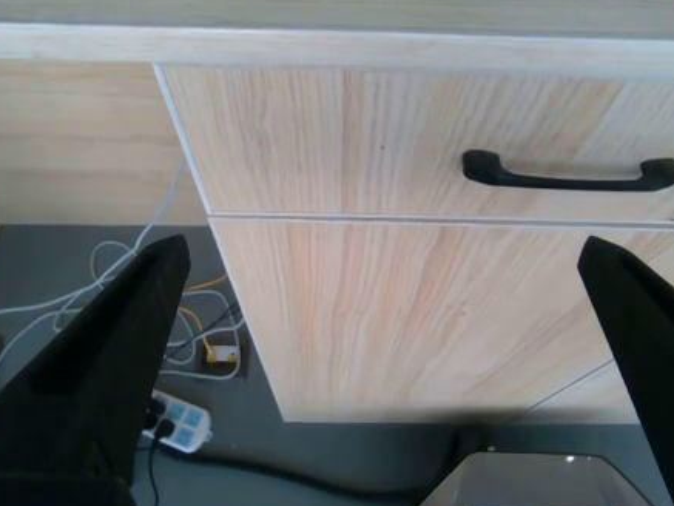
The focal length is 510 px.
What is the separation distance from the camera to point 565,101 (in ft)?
0.82

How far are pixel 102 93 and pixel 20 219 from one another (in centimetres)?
44.5

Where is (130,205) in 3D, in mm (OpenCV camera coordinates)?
(-412, -93, 1044)

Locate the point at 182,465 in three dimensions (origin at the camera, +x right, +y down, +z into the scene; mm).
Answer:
(-272, 375, 906)

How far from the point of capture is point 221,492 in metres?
0.89

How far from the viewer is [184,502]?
0.88 meters

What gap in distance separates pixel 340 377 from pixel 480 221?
14.83 inches

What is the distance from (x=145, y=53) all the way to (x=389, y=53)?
104 mm

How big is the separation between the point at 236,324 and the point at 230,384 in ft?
0.38

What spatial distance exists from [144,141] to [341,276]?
61.3 cm

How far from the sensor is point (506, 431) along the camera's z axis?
94.3cm

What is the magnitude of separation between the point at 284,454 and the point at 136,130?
0.61 metres

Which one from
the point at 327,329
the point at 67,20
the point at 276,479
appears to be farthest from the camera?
the point at 276,479

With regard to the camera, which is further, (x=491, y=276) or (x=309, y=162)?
(x=491, y=276)

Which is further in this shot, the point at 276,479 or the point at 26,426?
the point at 276,479

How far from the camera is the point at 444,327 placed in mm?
512

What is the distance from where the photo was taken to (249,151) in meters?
0.28

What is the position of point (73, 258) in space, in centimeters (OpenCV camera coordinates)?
(-53.4, 1.2, 105.9)

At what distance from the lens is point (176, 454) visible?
35.95 inches

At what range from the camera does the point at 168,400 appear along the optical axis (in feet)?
3.05

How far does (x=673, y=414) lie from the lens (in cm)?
9.3

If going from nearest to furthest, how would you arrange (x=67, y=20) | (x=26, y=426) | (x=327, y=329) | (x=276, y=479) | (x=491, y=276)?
1. (x=26, y=426)
2. (x=67, y=20)
3. (x=491, y=276)
4. (x=327, y=329)
5. (x=276, y=479)

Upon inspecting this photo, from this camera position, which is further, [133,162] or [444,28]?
[133,162]
